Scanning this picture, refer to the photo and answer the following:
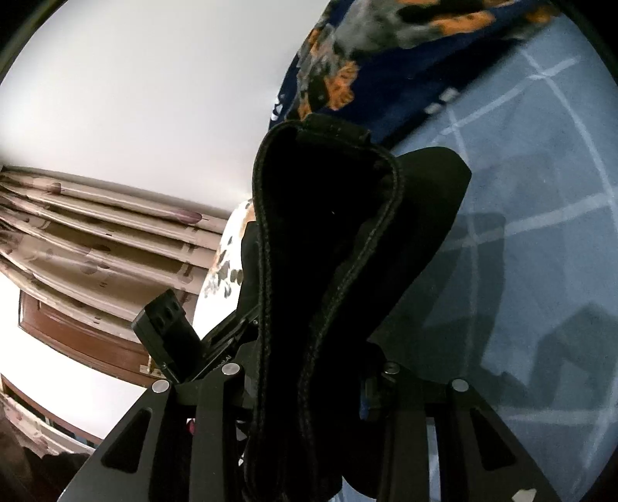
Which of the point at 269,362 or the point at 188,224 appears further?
the point at 188,224

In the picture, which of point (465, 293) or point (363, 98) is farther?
point (363, 98)

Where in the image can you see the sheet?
(541, 239)

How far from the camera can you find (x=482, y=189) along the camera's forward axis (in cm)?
14.9

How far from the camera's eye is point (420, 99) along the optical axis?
193 millimetres

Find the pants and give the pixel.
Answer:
(328, 239)

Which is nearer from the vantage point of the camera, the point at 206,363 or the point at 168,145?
the point at 206,363

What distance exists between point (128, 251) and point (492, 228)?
1242 mm

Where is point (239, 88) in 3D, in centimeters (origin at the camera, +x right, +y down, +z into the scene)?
(-15.3, -39.1, 41.4)

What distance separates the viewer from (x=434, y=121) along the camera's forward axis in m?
0.21

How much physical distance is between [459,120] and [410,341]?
22.4 centimetres

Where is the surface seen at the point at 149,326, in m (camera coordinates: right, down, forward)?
(-0.153, 0.062, 0.187)

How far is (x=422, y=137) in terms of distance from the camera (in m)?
0.23

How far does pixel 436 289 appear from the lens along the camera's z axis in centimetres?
17.9

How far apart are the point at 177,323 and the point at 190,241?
876mm

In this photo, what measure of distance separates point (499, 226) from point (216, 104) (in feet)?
2.02

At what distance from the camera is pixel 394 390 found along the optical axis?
0.221 feet

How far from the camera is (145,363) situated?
3.127 ft

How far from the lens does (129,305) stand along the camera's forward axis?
0.88m
